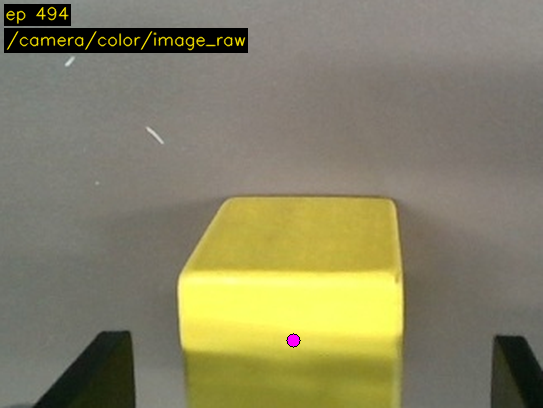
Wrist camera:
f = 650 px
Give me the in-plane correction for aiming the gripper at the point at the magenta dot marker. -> 0.4 cm left, 1.4 cm up
